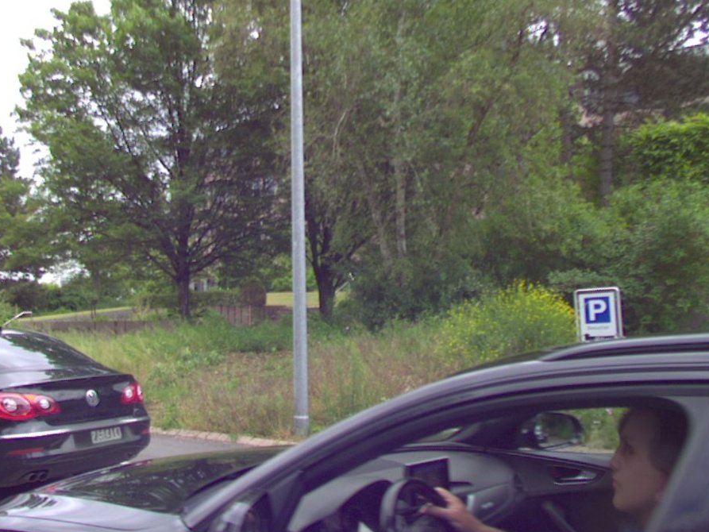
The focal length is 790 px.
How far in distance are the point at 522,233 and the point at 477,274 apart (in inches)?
41.2

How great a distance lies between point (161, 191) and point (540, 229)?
891cm

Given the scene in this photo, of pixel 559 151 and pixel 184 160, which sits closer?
pixel 559 151

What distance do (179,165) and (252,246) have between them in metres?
3.74

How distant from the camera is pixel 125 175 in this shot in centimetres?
1737

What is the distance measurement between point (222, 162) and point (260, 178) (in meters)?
1.01

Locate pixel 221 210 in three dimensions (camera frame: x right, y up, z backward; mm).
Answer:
(-3147, 1302, -18572)

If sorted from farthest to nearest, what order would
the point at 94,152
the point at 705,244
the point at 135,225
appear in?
the point at 135,225 → the point at 94,152 → the point at 705,244

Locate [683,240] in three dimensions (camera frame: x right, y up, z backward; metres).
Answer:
(4.77, 0.33, -12.86)

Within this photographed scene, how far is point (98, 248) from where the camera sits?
56.9 feet

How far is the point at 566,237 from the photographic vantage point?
1441 cm

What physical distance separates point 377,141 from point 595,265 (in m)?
4.34

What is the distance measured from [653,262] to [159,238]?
32.3ft

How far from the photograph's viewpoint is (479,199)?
41.7 ft

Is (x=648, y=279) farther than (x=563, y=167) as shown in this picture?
No

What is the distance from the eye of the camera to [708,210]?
1271 centimetres

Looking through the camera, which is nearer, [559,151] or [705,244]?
[705,244]

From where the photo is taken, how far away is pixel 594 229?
14109mm

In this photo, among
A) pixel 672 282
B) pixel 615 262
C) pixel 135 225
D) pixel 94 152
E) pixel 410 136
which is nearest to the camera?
pixel 410 136

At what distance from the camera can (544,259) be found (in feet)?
48.0

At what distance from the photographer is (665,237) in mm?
13349

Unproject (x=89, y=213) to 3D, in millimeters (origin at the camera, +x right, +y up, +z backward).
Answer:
(-6538, 1291, -18889)

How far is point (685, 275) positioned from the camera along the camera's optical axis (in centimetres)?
1301
